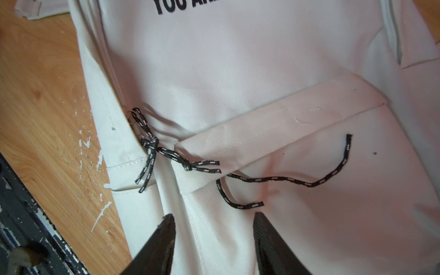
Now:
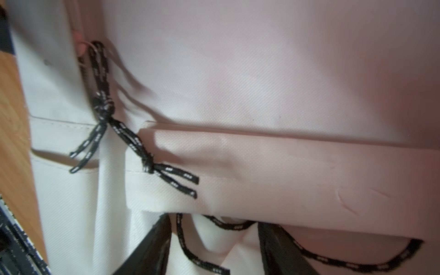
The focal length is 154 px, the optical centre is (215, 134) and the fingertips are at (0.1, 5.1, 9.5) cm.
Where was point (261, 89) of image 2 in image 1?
[232, 92]
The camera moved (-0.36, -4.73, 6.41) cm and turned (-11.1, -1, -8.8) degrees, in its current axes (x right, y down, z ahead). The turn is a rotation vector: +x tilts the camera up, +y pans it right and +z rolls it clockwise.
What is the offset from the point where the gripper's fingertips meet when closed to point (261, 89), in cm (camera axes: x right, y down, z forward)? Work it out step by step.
In image 1: (232, 92)
Lens distortion: small, but non-square pixels can throw off triangulation
Depth by eye ≈ 8.1 cm
Right of the camera ≈ 2.4 cm
Down from the camera ≈ -2.2 cm
From the fingertips = (right, down, depth) - fingertips = (2.4, -2.2, 8.1) - (0.1, 5.1, 9.5) = (2.3, -7.3, -1.4) cm
Between the fingers? no
